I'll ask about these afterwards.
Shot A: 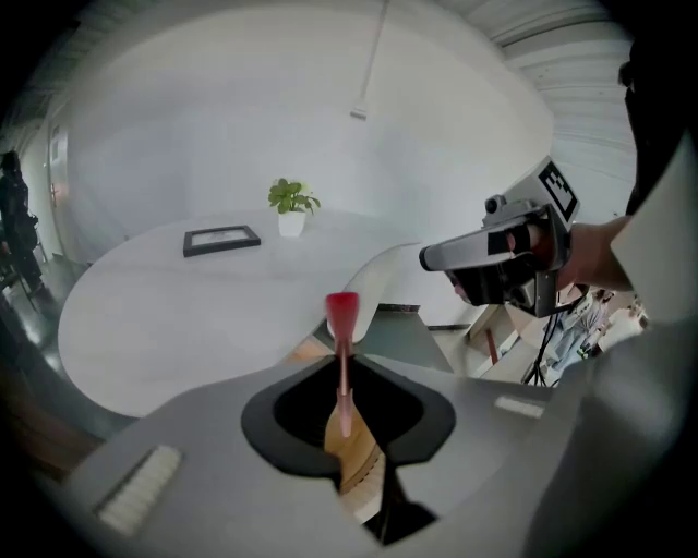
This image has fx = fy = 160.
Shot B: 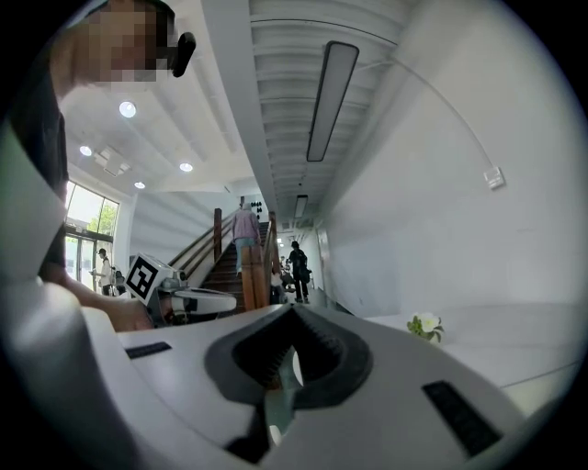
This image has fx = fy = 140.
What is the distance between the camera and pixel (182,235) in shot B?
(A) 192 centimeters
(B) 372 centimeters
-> A
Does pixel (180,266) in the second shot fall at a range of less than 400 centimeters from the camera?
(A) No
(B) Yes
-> B
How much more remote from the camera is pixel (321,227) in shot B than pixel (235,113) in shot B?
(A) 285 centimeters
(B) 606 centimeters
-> A
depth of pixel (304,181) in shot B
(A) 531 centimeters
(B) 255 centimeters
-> B
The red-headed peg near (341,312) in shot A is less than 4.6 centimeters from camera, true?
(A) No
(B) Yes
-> A
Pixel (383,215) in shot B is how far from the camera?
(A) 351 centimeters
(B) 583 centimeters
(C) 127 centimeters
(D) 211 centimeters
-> C
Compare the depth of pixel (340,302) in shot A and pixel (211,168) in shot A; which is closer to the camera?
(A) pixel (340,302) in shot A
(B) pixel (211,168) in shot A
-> A
